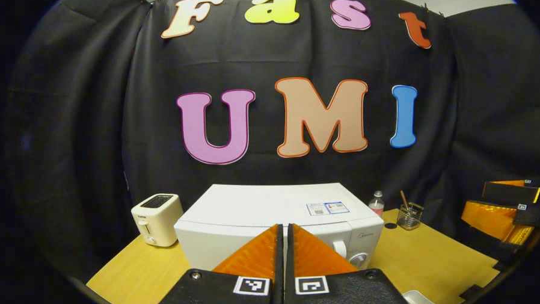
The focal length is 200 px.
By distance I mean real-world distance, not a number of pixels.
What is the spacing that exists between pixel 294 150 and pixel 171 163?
1.564 feet

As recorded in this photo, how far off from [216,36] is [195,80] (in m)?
0.228

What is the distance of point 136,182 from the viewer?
658 mm

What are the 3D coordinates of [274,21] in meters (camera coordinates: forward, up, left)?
(0.616, 0.598, -0.006)

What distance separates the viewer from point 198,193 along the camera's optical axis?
69.9 centimetres

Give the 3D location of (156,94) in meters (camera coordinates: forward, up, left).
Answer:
(0.647, 0.253, 0.467)

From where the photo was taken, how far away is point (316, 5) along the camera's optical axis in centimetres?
58.6

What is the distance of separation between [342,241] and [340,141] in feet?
1.468

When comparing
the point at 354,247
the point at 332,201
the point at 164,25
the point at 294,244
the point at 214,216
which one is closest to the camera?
the point at 294,244

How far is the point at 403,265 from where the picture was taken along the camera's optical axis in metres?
0.354

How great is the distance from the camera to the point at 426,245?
1.306ft

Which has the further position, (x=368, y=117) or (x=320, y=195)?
(x=368, y=117)

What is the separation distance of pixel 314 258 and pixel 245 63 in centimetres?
70.5

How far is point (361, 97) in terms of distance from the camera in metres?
0.625

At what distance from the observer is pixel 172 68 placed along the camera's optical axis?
2.093ft

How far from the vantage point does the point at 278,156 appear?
26.32 inches

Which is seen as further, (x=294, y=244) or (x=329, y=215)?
(x=329, y=215)

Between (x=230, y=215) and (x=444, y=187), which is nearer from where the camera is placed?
(x=230, y=215)

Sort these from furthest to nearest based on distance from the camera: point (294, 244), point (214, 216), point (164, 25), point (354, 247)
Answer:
1. point (164, 25)
2. point (214, 216)
3. point (354, 247)
4. point (294, 244)

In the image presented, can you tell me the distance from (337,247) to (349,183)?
456 mm

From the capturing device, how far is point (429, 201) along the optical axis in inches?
27.18

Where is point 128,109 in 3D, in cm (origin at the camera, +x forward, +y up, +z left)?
(62.1, 18.6, 59.0)

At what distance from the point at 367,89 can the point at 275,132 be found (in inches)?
15.64
